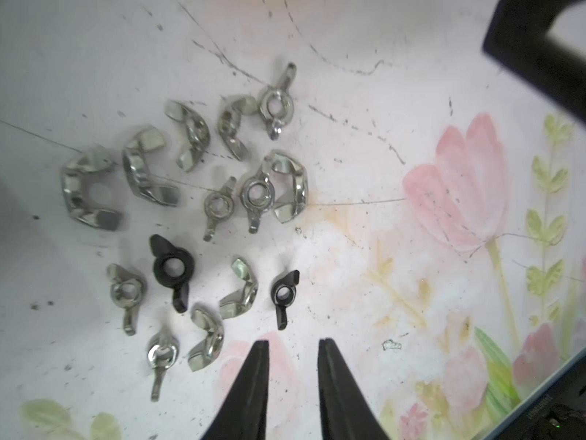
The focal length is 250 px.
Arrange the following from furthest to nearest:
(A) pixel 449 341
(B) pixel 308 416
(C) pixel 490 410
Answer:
(C) pixel 490 410 → (A) pixel 449 341 → (B) pixel 308 416

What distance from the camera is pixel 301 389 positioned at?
17.2 centimetres

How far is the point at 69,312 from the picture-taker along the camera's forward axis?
129mm

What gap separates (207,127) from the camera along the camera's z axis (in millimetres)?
137

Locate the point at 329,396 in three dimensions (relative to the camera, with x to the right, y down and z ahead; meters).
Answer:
(0.011, 0.050, 0.075)

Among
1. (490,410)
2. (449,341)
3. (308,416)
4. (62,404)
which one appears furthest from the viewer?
(490,410)

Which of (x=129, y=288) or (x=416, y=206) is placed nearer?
(x=129, y=288)

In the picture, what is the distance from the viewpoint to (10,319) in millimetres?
123

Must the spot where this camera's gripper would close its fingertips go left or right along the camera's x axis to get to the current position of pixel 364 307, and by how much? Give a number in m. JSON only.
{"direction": "right", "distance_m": 0.052}

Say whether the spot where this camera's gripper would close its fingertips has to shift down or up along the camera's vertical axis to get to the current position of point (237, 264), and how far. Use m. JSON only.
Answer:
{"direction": "up", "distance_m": 0.024}

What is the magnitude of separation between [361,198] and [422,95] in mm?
86

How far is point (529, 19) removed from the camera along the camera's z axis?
2.54 inches

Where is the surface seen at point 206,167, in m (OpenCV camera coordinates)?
(-0.050, -0.028, 0.141)

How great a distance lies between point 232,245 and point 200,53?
10.2 centimetres

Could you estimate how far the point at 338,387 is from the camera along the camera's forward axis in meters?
0.07

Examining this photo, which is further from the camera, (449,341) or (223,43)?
(449,341)

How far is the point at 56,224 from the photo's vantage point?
0.12 m

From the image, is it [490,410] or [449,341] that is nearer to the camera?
[449,341]

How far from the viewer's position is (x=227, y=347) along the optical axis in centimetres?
15.5

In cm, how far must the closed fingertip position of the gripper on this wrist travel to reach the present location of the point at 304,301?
7.0

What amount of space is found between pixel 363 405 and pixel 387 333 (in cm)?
13.8

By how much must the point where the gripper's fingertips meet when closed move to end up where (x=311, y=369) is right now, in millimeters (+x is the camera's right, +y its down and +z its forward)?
(12, 48, 76)

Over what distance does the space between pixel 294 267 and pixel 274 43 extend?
12.9 centimetres

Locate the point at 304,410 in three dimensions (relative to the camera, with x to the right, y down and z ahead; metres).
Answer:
(0.008, 0.124, 0.174)

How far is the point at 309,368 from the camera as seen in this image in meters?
0.17

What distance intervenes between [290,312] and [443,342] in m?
0.14

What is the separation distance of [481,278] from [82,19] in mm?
311
